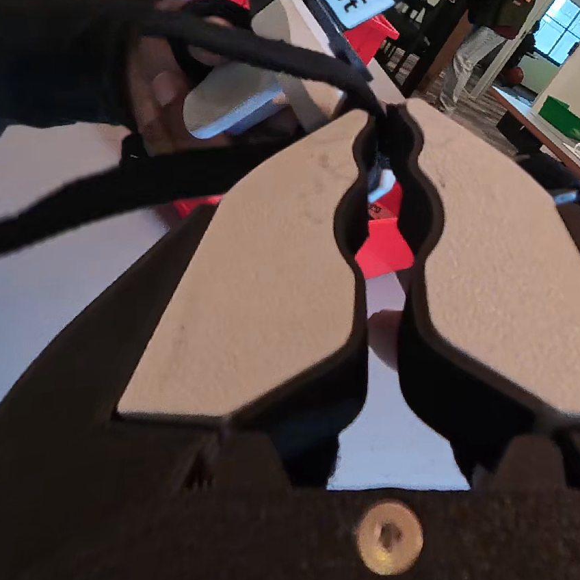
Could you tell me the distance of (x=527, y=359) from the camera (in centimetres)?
6.9

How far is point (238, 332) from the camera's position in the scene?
0.259 ft

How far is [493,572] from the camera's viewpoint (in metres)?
0.052

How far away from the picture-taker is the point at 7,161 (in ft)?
1.494

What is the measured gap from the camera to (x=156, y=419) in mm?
73

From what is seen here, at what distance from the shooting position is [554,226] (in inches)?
3.30

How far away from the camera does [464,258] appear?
0.082 m

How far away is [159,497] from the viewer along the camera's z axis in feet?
0.217
